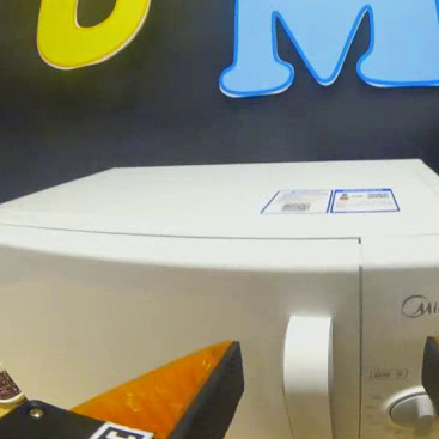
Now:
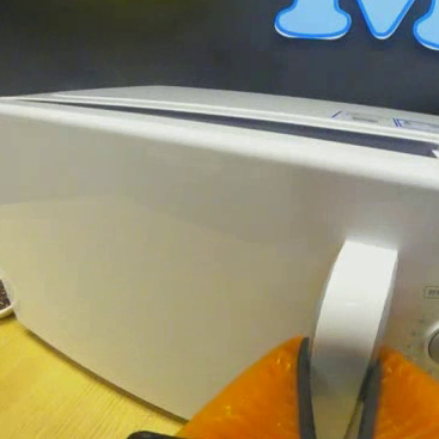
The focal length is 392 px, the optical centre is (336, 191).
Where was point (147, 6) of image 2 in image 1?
[95, 79]
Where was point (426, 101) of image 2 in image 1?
[383, 139]
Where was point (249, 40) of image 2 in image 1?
[197, 104]
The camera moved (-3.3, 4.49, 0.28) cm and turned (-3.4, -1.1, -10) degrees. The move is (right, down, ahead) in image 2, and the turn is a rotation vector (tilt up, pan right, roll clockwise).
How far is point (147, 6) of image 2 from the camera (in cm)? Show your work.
Match in image 1: (95, 79)
Lens distortion: too large to triangulate
Estimated depth ≈ 53.2 cm
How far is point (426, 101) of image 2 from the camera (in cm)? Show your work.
Match in image 1: (383, 139)
Lens distortion: too large to triangulate
Estimated depth ≈ 52.8 cm
